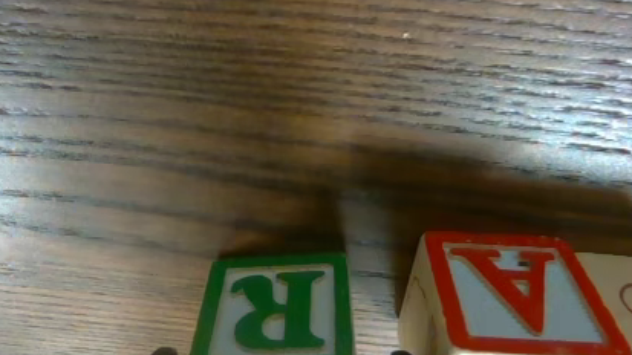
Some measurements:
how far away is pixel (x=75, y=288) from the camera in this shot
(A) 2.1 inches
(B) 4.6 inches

B

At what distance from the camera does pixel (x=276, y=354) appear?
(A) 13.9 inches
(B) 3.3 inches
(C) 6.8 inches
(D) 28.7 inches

B

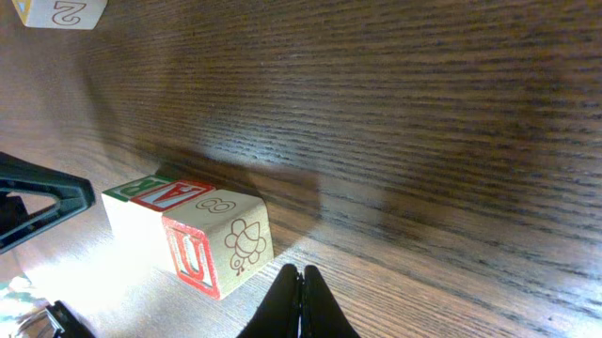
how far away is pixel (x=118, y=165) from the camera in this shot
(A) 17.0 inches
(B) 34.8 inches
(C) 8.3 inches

C

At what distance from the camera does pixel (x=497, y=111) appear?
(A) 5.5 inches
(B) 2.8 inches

B

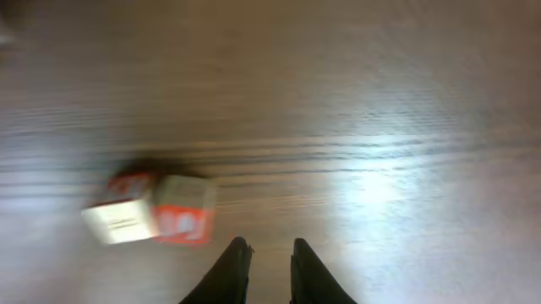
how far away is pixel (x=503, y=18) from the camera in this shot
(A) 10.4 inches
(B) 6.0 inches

B

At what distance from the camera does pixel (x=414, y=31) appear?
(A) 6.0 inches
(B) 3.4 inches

A

